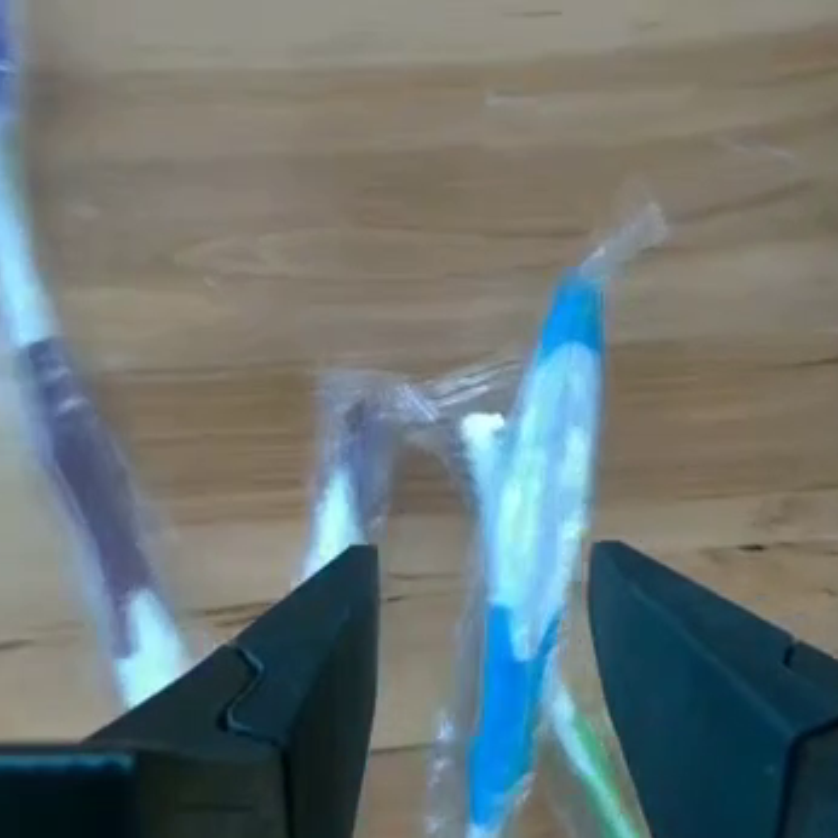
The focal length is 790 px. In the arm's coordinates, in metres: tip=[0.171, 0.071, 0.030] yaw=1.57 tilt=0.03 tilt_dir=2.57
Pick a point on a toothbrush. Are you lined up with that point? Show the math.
Toothbrush: at (538, 500)
Going straight down, the gripper lands at: (474, 457)
Offset right in the picture ≈ 0.011 m
Offset up in the picture ≈ -0.004 m
Picture right, in the arm's axes = (cos(yaw), sin(yaw)) = (cos(1.57), sin(1.57)) = (0.001, 1.000)
Picture up, in the arm's axes = (-sin(yaw), cos(yaw)) = (-1.000, 0.001)
Move = offset right × picture right + offset up × picture up = 0.011 × (0.001, 1.000) + (-0.004) × (-1.000, 0.001) = (0.004, 0.011) m
New position = tip + move = (0.171, 0.071) + (0.004, 0.011) = (0.175, 0.082) m
Length of the move = √(0.004² + 0.011²) = 0.012 m
Lined up (within 0.02 m)? 0.012 < 0.02, so yes
